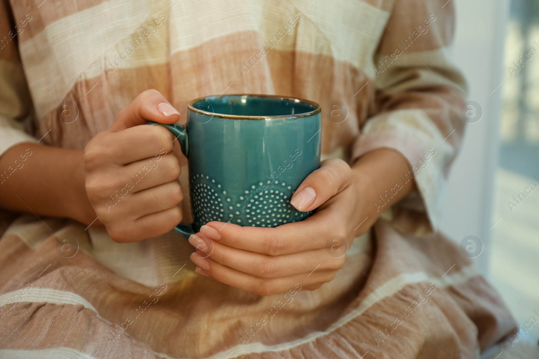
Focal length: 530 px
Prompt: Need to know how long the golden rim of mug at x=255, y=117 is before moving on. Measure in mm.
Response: 83

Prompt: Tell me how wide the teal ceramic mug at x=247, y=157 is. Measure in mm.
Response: 96

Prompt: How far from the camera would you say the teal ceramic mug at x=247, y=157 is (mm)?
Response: 314

